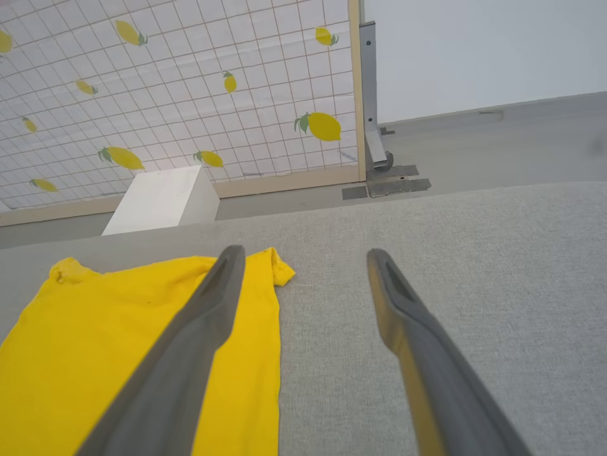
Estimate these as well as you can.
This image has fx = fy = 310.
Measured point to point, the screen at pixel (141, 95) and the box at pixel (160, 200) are 26 cm apart.
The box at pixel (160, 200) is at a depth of 83 cm.
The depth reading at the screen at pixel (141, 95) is 75 cm.
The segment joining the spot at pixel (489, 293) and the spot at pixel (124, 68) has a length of 84 cm.
